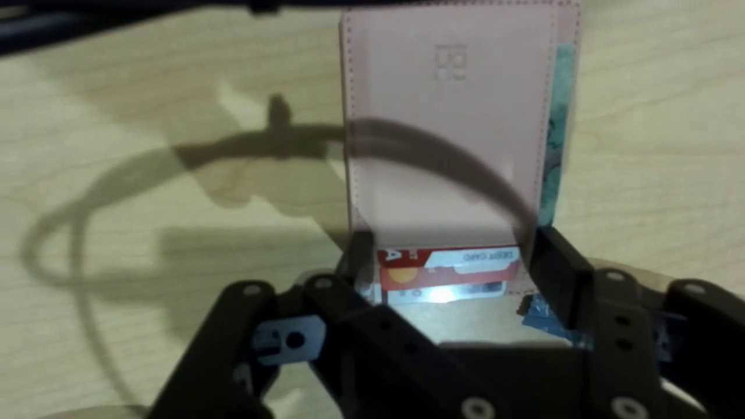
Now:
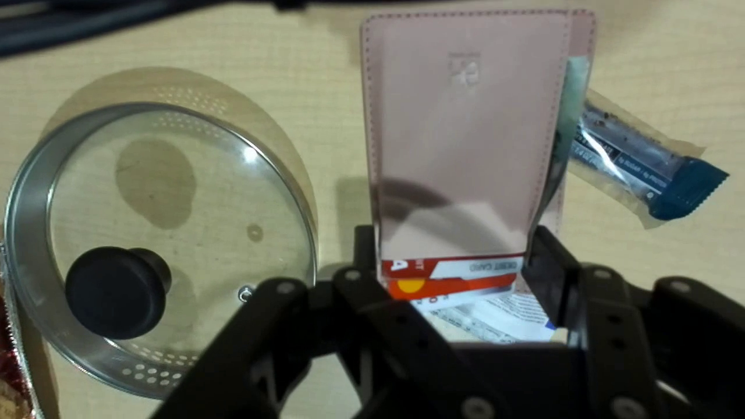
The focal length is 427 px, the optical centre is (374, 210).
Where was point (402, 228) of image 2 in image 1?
moved
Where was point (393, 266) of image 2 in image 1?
moved
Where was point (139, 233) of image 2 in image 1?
out of view
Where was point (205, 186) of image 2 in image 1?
out of view
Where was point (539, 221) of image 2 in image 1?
moved
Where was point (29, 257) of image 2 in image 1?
out of view
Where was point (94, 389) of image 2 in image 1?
out of view
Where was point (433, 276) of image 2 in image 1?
moved
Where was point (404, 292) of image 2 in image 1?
moved
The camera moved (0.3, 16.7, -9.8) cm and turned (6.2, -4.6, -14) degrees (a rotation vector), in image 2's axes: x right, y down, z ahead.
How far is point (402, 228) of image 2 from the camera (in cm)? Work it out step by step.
Same point in image 1: it moved, so can't triangulate
Estimated depth: about 15.1 cm
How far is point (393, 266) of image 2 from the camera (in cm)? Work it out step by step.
Same point in image 1: it moved, so can't triangulate
Estimated depth: about 15.7 cm
